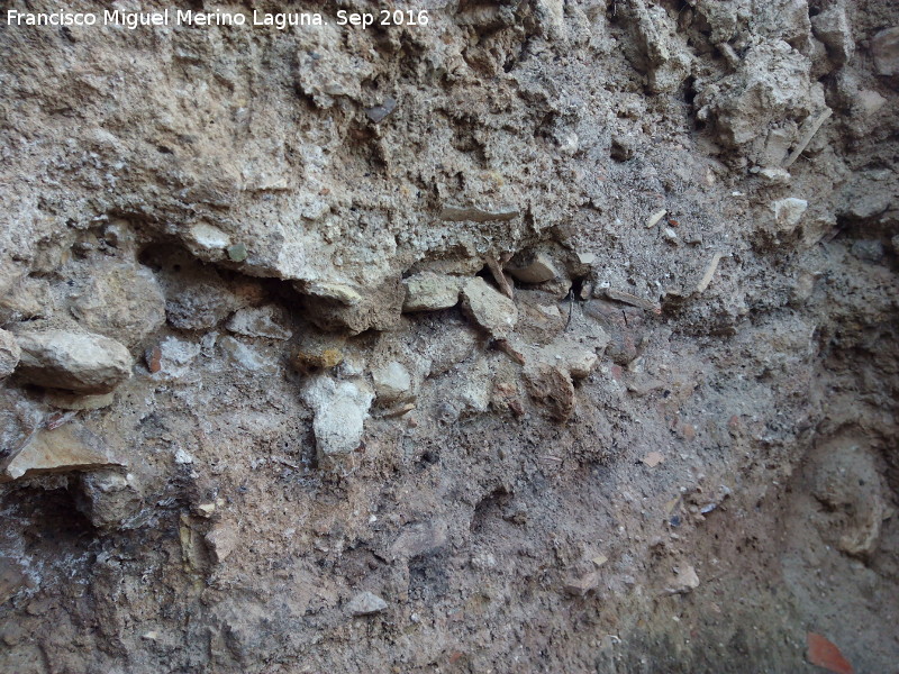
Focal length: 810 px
Operator: Sanity check: how long is the angular rock at (73,361) really?
Robot: ~5.1 in
Operator: Looking at this photo, what's the depth of the angular rock at (73,361)?
Robot: ~37.5 in
